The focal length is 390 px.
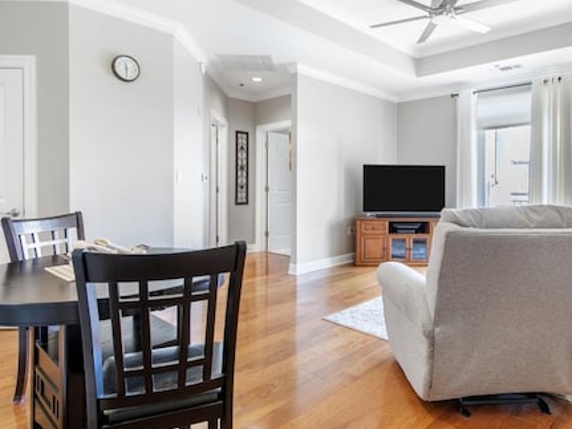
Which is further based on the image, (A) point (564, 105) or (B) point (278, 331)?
(A) point (564, 105)

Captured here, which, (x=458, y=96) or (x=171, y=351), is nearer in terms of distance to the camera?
(x=171, y=351)

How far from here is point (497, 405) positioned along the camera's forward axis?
1952 mm

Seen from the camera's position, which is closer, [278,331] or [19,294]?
[19,294]

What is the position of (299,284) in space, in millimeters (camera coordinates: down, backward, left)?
(772, -4428, -163)

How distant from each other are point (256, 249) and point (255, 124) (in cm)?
208

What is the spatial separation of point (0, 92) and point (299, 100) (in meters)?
2.88

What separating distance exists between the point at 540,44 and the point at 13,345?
5.44 m

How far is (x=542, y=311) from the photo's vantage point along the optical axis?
1665mm

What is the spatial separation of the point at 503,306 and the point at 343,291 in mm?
2503

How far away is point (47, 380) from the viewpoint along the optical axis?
1.67 metres

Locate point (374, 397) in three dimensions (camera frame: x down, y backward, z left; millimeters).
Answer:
(951, -2084, -471)

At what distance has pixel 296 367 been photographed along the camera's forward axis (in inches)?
96.9

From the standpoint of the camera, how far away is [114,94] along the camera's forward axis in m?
3.33

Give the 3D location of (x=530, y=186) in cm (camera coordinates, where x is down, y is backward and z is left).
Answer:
(-34, -459, -302)

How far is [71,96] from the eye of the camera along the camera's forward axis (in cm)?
312

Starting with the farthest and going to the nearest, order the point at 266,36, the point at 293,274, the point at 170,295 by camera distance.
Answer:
the point at 293,274
the point at 266,36
the point at 170,295

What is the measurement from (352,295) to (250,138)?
3.55 m

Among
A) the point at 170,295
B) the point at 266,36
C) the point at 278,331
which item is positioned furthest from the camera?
the point at 266,36

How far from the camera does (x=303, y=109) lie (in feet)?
15.8

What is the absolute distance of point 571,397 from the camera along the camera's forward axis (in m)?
1.99

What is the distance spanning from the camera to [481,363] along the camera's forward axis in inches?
69.2

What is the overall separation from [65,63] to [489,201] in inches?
203
